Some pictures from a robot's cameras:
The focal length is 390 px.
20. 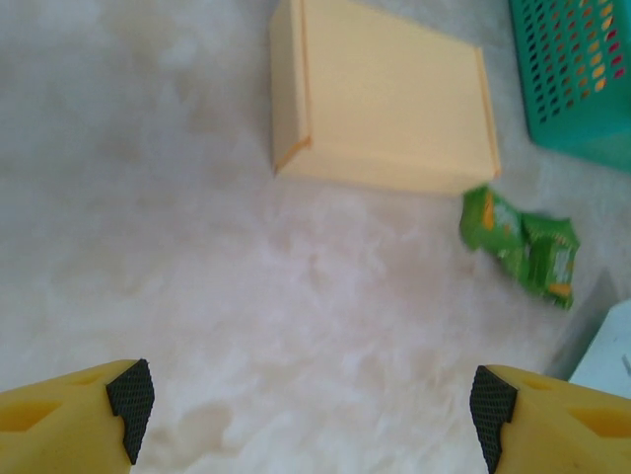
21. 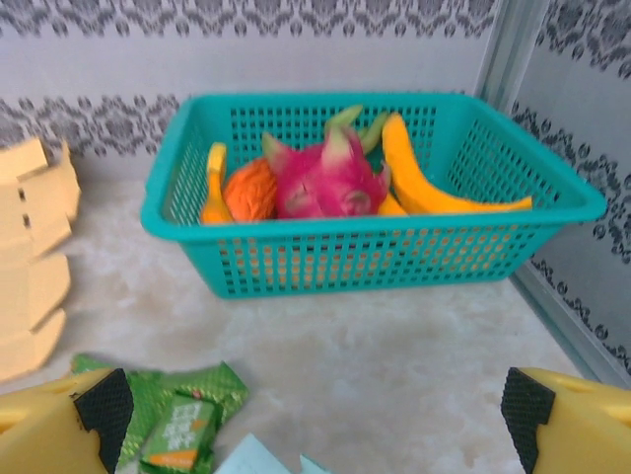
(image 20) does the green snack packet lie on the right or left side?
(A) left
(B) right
B
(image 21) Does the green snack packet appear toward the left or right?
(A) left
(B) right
A
